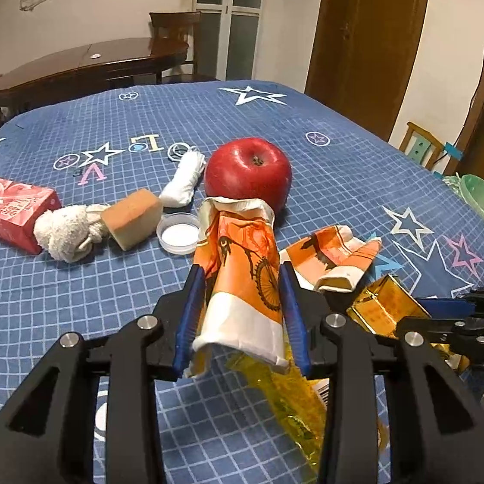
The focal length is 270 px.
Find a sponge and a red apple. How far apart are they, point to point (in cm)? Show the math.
Sponge: at (132, 217), depth ≈ 19.2 cm
Red apple: at (248, 174), depth ≈ 20.7 cm
Difference across the image ≈ 9.5 cm
Depth difference = 20.7 − 19.2 = 1.5 cm
Total distance = √(difference across the image² + depth difference²) = √(9.5² + 1.5²) = 9.6 cm
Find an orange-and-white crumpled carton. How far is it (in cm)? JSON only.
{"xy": [240, 269], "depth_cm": 10.8}
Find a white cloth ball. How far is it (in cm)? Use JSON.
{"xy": [66, 232], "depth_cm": 16.8}
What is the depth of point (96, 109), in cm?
43.0
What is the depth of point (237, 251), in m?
0.115
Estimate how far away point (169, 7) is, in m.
1.621
